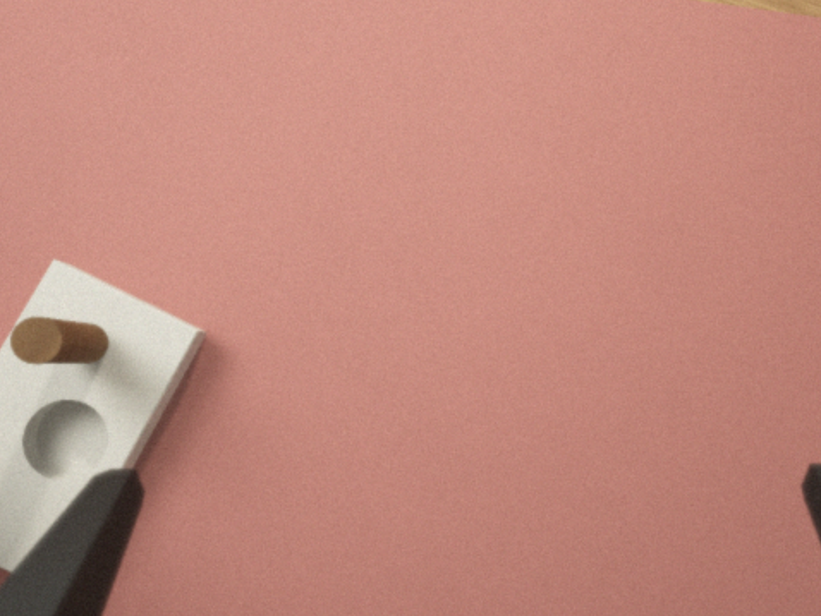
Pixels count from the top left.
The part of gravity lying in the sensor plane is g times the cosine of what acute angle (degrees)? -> Around 84 degrees.
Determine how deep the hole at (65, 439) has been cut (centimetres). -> Around 1.0 centimetres.
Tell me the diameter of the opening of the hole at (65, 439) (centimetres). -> Around 2.3 centimetres.
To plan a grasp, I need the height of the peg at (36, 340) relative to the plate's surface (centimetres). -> Around 3.6 centimetres.
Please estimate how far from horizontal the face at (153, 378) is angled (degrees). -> Around 0 degrees.
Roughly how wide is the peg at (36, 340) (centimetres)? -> Around 1.2 centimetres.
